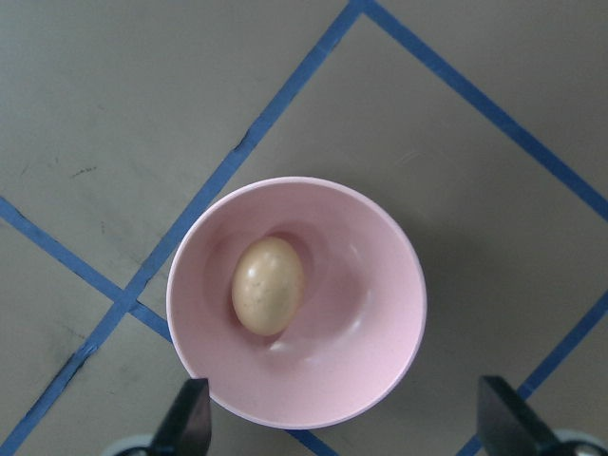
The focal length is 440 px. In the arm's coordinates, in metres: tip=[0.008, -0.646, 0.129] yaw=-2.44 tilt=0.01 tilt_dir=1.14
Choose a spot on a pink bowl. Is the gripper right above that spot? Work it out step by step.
Pink bowl: at (349, 344)
Spot straight below the gripper: (327, 300)
Offset right in the picture ≈ 0.013 m
Offset up in the picture ≈ -0.024 m
Picture right, in the arm's axes = (cos(yaw), sin(yaw)) = (cos(-2.44), sin(-2.44)) = (-0.764, -0.645)
Picture up, in the arm's axes = (-sin(yaw), cos(yaw)) = (0.645, -0.764)
Move = offset right * picture right + offset up * picture up = 0.013 * (-0.764, -0.645) + (-0.024) * (0.645, -0.764) = (-0.025, 0.010) m
Goal = tip + move = (0.008, -0.646) + (-0.025, 0.010) = (-0.017, -0.636) m
Length of the move = sqrt((-0.025)^2 + 0.010^2) = 0.027 m
Lined up (within 0.02 m)? 0.027 >= 0.02, so no
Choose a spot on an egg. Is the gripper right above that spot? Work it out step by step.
Egg: at (269, 271)
Spot straight below the gripper: (327, 300)
Offset right in the picture ≈ -0.035 m
Offset up in the picture ≈ 0.023 m
Picture right, in the arm's axes = (cos(yaw), sin(yaw)) = (cos(-2.44), sin(-2.44)) = (-0.764, -0.645)
Picture up, in the arm's axes = (-sin(yaw), cos(yaw)) = (0.645, -0.764)
Move = offset right * picture right + offset up * picture up = -0.035 * (-0.764, -0.645) + 0.023 * (0.645, -0.764) = (0.042, 0.005) m
Goal = tip + move = (0.008, -0.646) + (0.042, 0.005) = (0.050, -0.641) m
Length of the move = sqrt(0.042^2 + 0.005^2) = 0.042 m
Lined up (within 0.02 m)? 0.042 >= 0.02, so no
